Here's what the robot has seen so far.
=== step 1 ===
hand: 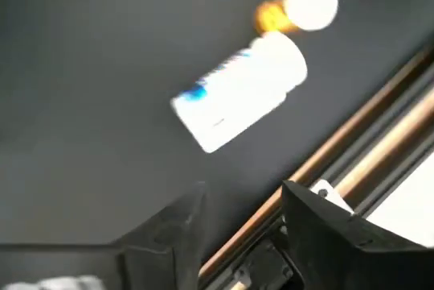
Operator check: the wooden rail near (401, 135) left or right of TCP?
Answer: right
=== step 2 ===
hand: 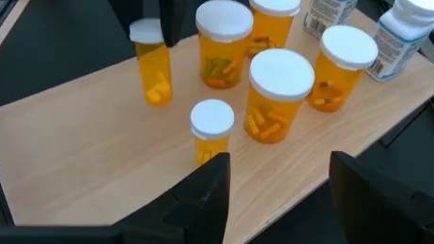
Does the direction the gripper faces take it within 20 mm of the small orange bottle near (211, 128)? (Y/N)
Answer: N
